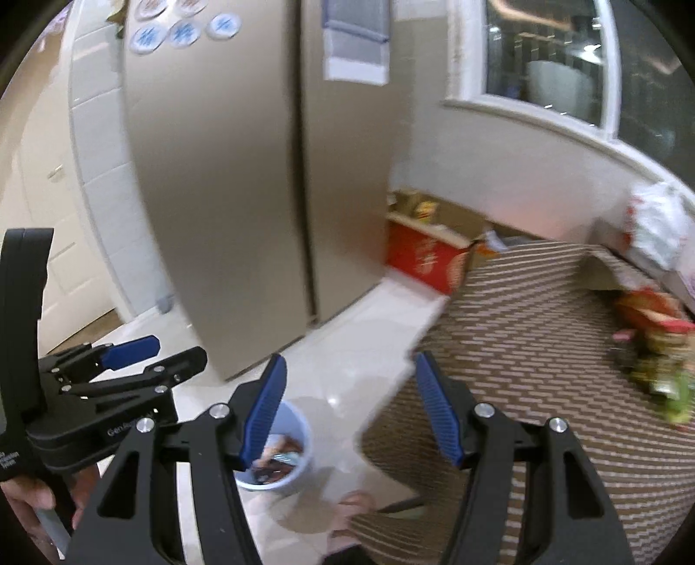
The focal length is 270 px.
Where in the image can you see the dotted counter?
[543, 348]

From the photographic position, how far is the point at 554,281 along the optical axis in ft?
0.769

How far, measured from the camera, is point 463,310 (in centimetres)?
21.2

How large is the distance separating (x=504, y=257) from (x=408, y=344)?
2.752ft

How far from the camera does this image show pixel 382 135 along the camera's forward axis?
0.882 metres

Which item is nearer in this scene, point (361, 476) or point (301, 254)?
point (361, 476)

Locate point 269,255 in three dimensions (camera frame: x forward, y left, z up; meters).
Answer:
(0.782, 0.243, 0.107)

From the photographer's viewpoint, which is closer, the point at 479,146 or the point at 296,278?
the point at 296,278

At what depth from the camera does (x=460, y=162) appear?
1130 mm

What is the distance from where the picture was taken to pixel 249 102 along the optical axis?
0.500 metres

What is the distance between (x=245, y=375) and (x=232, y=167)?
2.374ft

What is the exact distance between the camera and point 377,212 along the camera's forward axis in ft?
3.559

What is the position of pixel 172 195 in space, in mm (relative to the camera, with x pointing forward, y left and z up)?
(489, 406, 219)

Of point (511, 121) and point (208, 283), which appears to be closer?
point (208, 283)

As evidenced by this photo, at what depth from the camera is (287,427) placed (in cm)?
65.9

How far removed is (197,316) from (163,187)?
38.0 centimetres

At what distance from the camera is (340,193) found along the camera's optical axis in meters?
0.875

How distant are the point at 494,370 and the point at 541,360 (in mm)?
46
